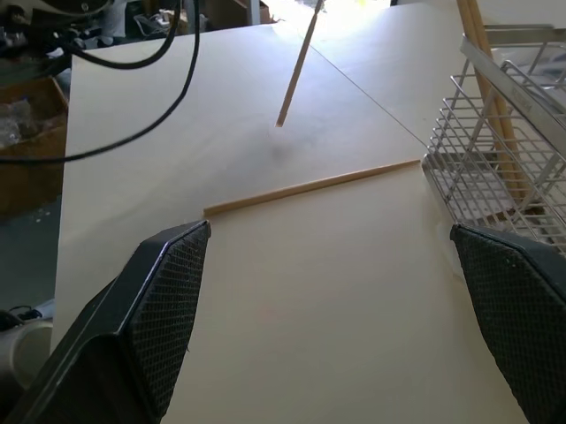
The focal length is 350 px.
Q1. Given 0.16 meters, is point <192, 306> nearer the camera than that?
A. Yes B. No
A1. A

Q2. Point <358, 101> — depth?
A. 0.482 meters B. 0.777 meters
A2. A

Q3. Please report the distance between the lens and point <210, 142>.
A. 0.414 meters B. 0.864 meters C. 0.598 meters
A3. A

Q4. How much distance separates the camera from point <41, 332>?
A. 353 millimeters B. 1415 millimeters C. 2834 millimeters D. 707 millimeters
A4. A

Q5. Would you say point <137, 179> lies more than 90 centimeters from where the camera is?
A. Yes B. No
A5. B

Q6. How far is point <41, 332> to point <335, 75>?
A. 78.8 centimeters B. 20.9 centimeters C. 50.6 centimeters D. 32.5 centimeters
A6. C

